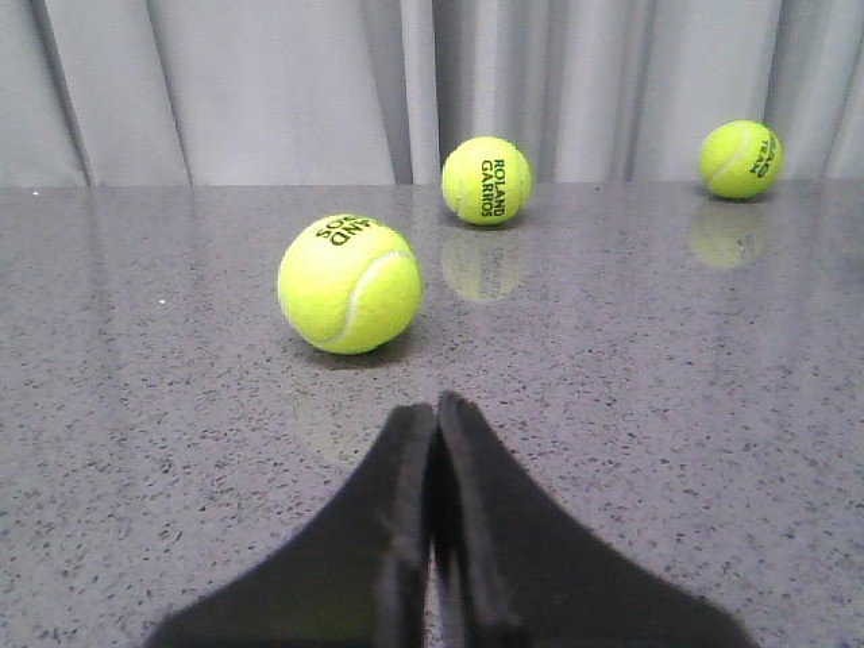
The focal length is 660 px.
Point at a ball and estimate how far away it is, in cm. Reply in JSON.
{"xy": [348, 285], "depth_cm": 29.6}
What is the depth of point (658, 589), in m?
0.064
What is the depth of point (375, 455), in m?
0.098
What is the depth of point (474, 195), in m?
0.490
